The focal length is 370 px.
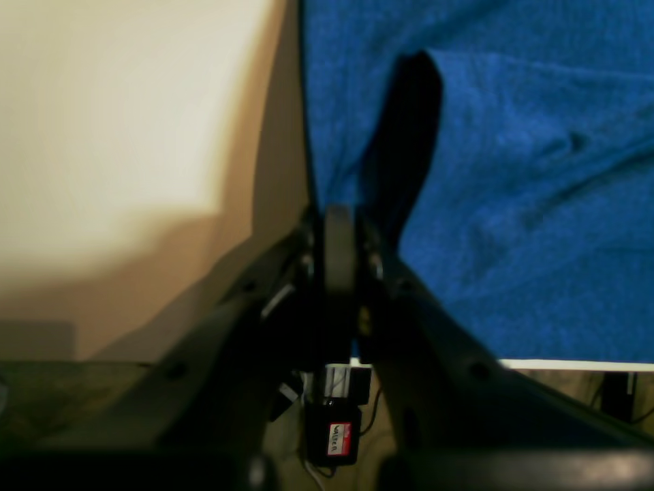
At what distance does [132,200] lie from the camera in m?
0.116

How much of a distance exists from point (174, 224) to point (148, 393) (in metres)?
0.071

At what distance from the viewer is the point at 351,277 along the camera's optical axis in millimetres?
100

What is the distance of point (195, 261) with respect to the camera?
122mm

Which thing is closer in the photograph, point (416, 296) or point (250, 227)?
point (416, 296)

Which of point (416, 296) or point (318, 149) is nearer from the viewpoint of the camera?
point (416, 296)

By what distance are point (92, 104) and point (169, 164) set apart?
27 mm

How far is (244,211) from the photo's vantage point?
125 millimetres

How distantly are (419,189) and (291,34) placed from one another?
0.224 ft

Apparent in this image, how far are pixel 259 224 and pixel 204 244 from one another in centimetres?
1.9

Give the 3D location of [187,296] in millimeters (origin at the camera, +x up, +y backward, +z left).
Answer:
(-17, -122, 46)

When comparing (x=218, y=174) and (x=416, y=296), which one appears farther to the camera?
(x=218, y=174)

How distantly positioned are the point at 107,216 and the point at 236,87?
0.057 metres

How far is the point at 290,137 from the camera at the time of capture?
0.417 ft

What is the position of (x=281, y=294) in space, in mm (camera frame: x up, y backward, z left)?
(-11, -85, 11)

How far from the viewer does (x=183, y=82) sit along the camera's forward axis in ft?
0.382

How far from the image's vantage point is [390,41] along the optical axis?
0.130 m

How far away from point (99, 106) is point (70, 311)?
0.063m

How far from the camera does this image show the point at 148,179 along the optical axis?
116 mm

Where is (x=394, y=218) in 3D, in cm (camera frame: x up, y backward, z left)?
(0.9, -13.0, -2.4)

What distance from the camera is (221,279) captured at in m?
0.125
